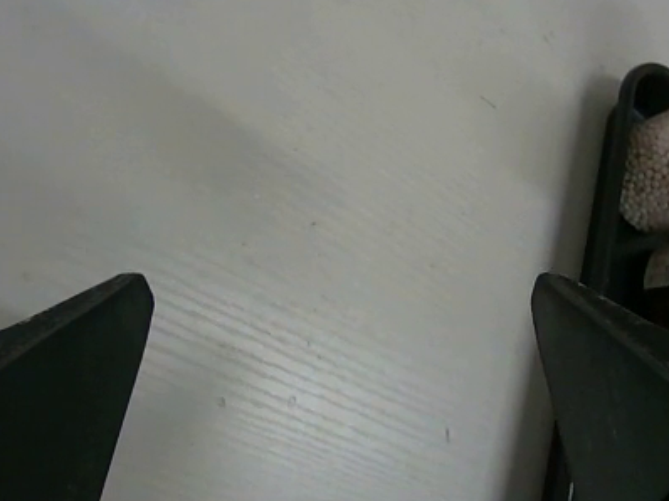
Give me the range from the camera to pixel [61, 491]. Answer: 0.112 m
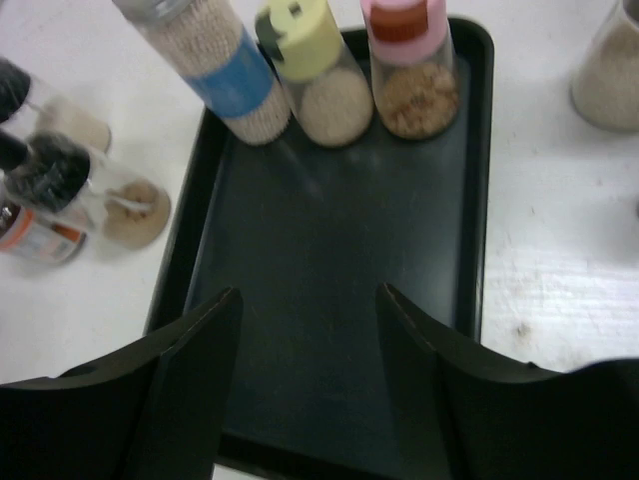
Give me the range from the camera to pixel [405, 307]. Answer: 0.114 m
